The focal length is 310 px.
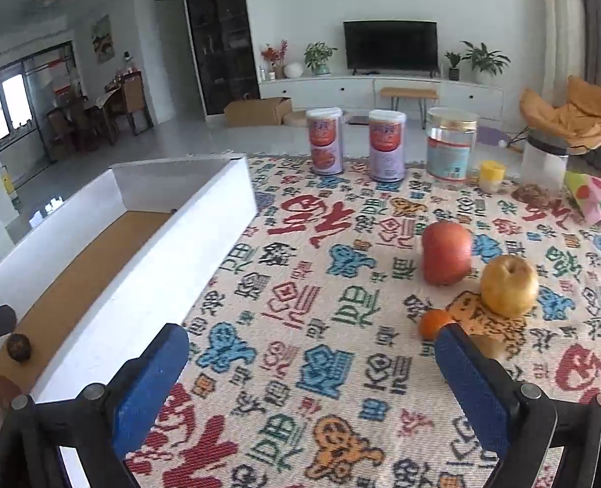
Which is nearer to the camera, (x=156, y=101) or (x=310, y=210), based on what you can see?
(x=310, y=210)

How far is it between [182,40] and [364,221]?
15.725 feet

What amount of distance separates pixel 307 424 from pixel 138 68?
474.0cm

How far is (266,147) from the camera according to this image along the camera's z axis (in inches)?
91.52

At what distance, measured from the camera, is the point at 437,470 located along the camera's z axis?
0.159 meters

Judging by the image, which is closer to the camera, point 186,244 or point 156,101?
point 186,244

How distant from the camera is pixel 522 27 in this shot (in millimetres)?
1638

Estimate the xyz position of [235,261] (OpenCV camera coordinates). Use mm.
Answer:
(-83, 23, 384)

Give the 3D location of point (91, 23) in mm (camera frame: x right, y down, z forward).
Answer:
(-3487, -3599, 3119)

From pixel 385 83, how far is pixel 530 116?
1402 millimetres

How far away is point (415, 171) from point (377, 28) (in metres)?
2.555

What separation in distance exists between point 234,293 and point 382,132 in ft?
1.111

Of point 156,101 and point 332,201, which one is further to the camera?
point 156,101

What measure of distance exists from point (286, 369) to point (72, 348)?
0.182 metres

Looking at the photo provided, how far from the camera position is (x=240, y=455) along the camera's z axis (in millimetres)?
192

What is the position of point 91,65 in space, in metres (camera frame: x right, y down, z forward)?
(-3.565, -2.979, 3.599)

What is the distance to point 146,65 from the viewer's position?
336.5 centimetres

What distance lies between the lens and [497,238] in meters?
0.352

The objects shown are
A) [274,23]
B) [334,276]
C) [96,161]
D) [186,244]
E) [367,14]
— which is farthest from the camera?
[96,161]

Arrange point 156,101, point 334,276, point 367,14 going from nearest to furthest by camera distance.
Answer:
point 334,276 → point 367,14 → point 156,101

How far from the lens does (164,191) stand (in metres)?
0.489

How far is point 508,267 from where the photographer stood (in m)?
0.247

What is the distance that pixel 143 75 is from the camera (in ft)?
11.206
